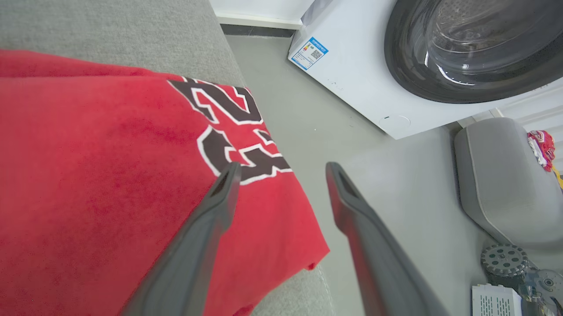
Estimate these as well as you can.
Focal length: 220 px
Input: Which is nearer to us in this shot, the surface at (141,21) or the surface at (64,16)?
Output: The surface at (64,16)
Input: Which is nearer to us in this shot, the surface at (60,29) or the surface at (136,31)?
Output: The surface at (60,29)
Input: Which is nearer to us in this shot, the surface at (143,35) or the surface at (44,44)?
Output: The surface at (44,44)
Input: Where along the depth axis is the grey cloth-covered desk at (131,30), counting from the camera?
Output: About 0.156 m
